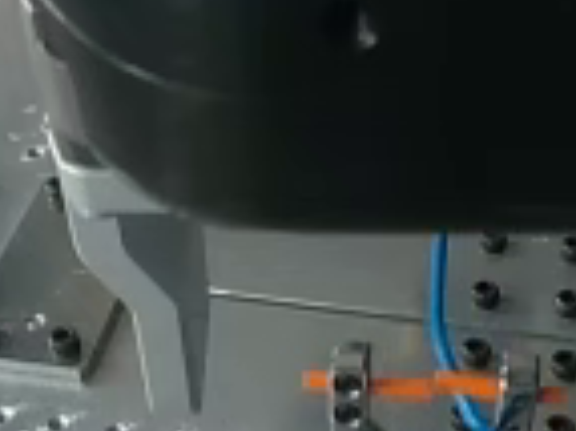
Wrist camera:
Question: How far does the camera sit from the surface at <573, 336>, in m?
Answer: 0.423 m

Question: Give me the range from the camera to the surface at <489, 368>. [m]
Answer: 0.412 m

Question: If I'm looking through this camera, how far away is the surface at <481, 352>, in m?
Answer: 0.412 m

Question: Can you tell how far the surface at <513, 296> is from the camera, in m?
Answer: 0.439 m

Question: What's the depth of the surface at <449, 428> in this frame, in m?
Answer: 0.392 m

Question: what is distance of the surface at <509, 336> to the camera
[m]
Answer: 0.424 m

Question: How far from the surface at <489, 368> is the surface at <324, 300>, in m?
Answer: 0.067 m

